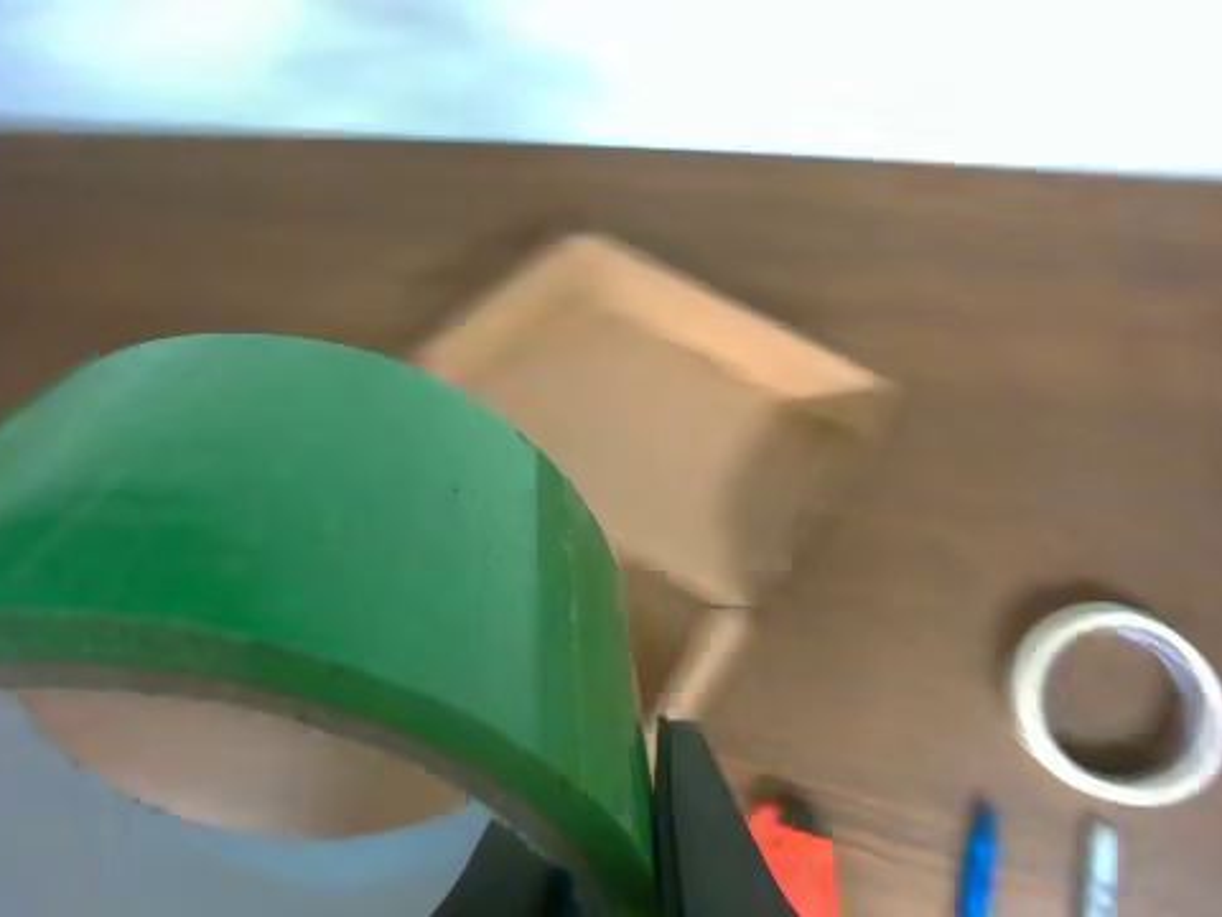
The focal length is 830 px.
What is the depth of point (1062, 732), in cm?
42.4
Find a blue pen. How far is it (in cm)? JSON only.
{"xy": [981, 844], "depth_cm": 41.1}
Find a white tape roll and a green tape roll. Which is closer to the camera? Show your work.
White tape roll: pixel (1169, 785), depth ≈ 39.0 cm
Green tape roll: pixel (253, 526), depth ≈ 6.6 cm
Comparison: 6.6 < 39.0
Answer: green tape roll
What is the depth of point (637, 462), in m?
0.443
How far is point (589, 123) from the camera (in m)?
0.561
